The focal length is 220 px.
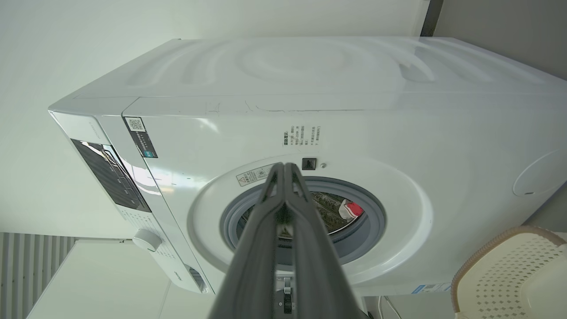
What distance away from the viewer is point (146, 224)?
1.401 feet

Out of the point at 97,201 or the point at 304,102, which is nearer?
the point at 304,102

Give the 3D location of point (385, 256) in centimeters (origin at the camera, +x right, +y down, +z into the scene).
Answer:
(25.4, 24.8, 52.3)

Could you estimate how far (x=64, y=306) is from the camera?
1.07m

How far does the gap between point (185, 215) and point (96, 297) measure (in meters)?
1.28

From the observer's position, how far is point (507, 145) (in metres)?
0.30

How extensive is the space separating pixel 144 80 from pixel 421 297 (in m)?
1.08

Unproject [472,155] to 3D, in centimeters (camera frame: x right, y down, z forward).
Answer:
(27.9, 0.1, 30.8)

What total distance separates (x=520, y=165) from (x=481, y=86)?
0.14 meters

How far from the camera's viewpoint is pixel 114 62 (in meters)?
0.76

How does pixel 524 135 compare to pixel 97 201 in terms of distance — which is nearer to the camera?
pixel 524 135

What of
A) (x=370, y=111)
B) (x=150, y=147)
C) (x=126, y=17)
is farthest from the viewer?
(x=126, y=17)

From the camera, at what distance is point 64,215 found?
48.91 inches

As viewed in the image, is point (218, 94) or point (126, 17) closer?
point (218, 94)

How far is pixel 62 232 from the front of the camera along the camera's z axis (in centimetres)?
133.9

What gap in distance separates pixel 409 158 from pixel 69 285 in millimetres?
1795

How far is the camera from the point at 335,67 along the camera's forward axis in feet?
1.37

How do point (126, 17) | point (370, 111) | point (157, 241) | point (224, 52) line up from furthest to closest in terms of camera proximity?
point (126, 17) → point (224, 52) → point (157, 241) → point (370, 111)

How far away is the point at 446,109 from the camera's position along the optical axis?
27.0 centimetres

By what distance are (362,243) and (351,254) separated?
0.175 ft

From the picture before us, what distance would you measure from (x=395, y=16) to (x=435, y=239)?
703mm

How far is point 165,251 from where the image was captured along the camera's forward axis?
493 mm

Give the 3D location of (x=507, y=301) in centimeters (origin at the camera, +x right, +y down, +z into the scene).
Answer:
(50.0, 32.3, 44.1)
